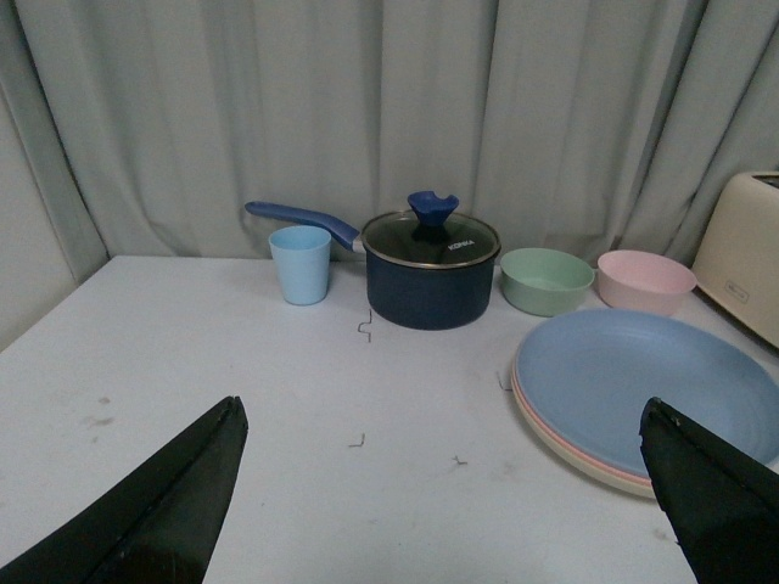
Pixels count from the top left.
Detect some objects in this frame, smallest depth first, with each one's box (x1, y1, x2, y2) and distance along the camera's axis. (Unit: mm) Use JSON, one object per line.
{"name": "blue plate", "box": [515, 309, 779, 478], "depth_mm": 495}
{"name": "dark blue saucepan", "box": [245, 191, 500, 330], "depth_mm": 535}
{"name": "light blue cup", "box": [269, 225, 331, 305], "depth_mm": 567}
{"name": "beige toaster", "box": [693, 172, 779, 347], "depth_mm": 594}
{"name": "grey curtain", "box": [17, 0, 779, 262], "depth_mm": 605}
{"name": "grey curtain", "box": [0, 0, 107, 283], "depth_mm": 664}
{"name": "pink bowl", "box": [598, 251, 696, 315], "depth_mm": 670}
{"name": "green bowl", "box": [500, 248, 595, 316], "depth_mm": 676}

